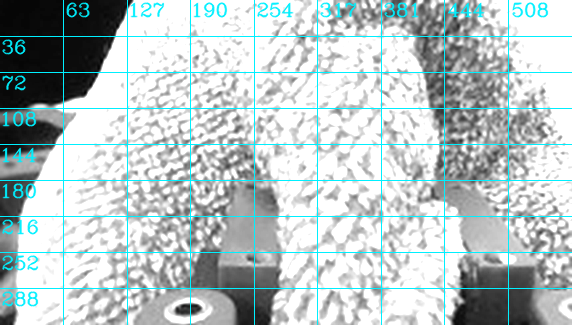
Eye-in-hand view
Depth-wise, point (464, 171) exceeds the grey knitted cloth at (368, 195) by 3.0 cm.
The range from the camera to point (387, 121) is 7.9 cm.
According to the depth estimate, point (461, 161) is 10.3 cm from the camera.
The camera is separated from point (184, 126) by 11.5 cm.
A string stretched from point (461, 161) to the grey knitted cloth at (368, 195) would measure 3.6 cm.
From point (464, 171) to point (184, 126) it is 5.4 cm.
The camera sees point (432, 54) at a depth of 9.2 cm.
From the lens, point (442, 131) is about 10.0 cm away.
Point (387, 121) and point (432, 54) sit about 2.0 cm from each other.
